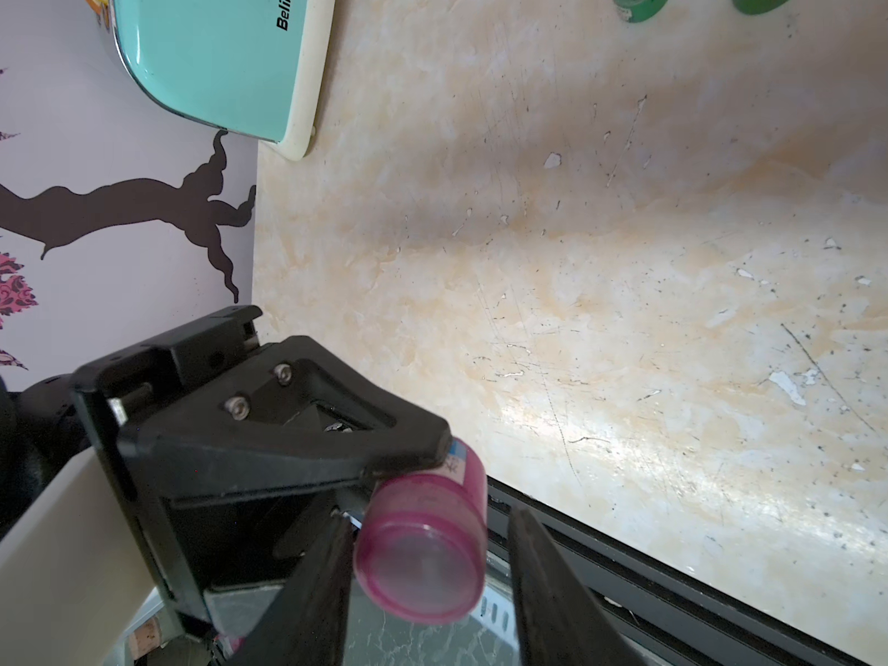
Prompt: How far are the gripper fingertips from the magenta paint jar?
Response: 0.3 inches

